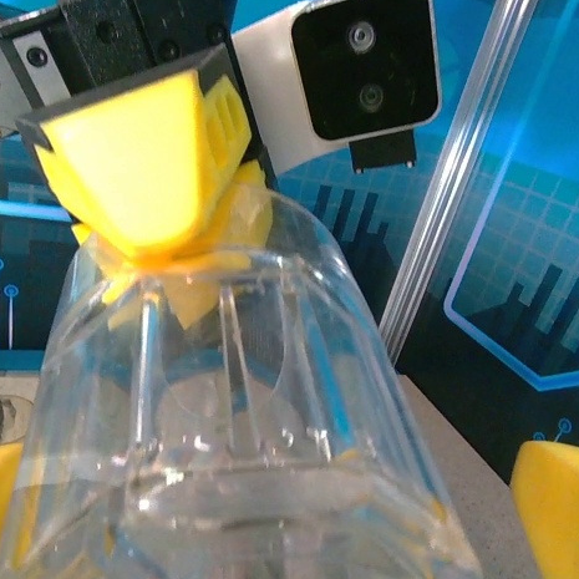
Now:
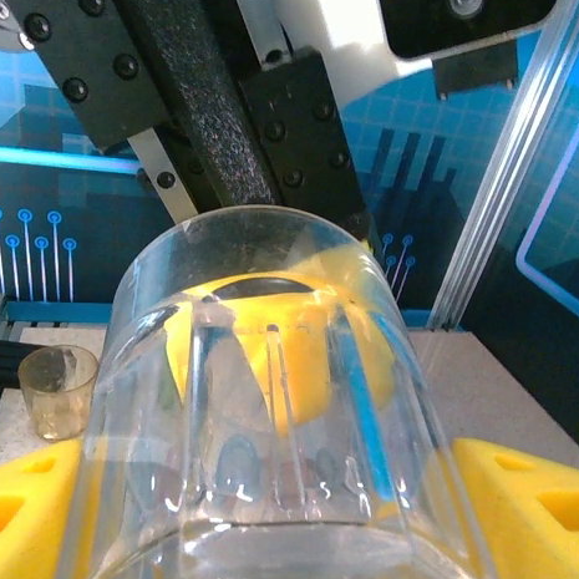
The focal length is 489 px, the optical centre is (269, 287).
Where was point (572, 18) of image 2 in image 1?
[482, 95]
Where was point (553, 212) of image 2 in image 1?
[474, 263]
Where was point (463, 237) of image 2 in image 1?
[397, 284]
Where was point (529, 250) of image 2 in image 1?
[455, 298]
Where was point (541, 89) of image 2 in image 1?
[460, 152]
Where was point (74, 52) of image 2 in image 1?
moved
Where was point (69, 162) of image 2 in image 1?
[14, 210]
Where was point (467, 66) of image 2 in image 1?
moved
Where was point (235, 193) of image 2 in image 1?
moved
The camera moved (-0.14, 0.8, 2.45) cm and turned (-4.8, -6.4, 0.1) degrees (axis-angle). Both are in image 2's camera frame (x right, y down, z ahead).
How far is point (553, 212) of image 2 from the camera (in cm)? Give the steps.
Match in image 1: (474, 263)
Lens distortion: small
With the camera's turn undone = (474, 263) rotated by (4.8, 6.4, -0.1) degrees = (544, 219)
Parallax in x = 544 - 553 = -9 px, too small to triangulate
Estimated depth: about 69.0 cm
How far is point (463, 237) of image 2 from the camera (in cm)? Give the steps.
Match in image 1: (397, 284)
Lens distortion: small
With the camera's turn undone = (397, 284) rotated by (4.8, 6.4, -0.1) degrees = (458, 242)
Parallax in x = 458 - 463 = -5 px, too small to triangulate
Estimated depth: about 81.5 cm
